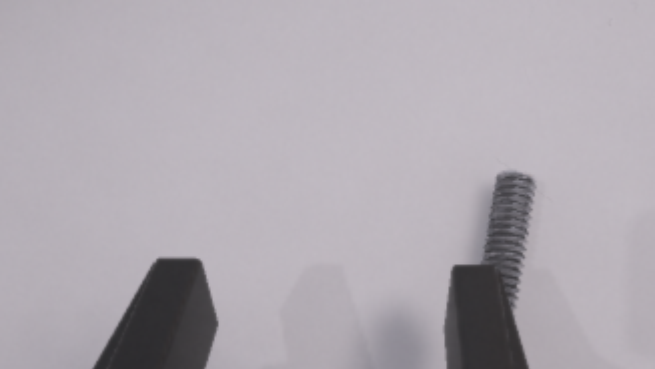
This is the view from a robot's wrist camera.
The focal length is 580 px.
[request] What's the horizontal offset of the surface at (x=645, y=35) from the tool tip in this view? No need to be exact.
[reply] 79 mm right
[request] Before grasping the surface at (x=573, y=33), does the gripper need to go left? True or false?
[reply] false
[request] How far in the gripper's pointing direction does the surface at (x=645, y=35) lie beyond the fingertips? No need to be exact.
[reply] 81 mm
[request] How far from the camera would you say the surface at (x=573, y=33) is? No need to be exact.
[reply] 157 mm
